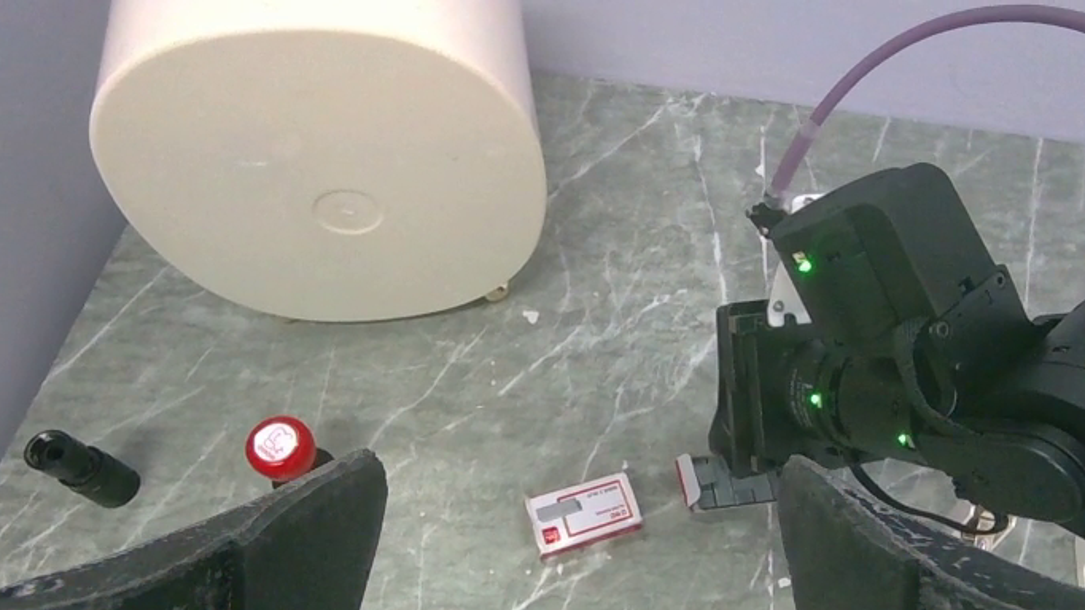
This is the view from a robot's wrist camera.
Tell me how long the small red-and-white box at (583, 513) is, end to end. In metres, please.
Approx. 0.067 metres
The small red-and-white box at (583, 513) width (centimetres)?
Approx. 3.7 centimetres
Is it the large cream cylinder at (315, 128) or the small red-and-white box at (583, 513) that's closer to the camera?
The large cream cylinder
